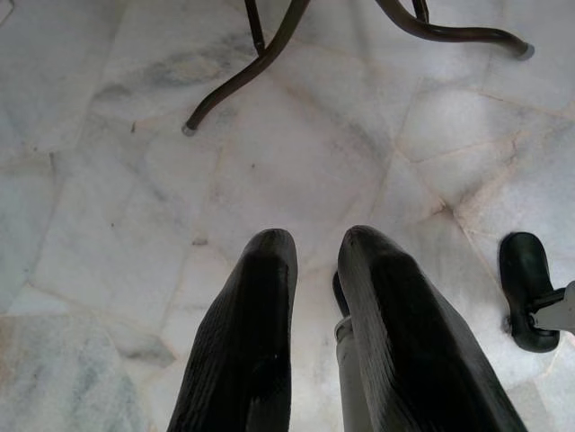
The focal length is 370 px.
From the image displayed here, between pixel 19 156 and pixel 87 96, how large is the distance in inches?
8.50

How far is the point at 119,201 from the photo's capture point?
2.531 ft

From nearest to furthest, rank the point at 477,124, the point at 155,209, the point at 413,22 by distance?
the point at 413,22
the point at 477,124
the point at 155,209

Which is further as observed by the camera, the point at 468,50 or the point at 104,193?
the point at 104,193

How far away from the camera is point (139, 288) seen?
2.446ft

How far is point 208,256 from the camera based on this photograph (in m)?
0.724

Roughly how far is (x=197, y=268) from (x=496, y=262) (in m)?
0.552

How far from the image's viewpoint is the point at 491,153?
650 mm

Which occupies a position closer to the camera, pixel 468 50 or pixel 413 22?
pixel 413 22

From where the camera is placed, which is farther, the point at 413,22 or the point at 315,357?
the point at 315,357

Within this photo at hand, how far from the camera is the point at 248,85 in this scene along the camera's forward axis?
736 mm

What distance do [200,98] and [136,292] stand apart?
1.374 feet

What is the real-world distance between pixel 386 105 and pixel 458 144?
0.148 meters

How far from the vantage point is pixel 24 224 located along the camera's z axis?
82.1 cm

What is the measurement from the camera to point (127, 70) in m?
0.816

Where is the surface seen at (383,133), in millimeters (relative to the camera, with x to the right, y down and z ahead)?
(173, -153, 684)

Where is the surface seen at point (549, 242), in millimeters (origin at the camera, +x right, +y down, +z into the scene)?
(444, 46, 623)

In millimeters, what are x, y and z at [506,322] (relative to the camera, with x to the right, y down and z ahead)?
(368, 183, 621)

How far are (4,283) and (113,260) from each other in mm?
275

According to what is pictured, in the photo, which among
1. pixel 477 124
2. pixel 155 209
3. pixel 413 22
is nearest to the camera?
pixel 413 22

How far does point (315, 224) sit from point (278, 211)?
3.05 inches

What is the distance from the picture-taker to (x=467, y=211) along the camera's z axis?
647mm

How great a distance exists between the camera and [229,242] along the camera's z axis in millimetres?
719
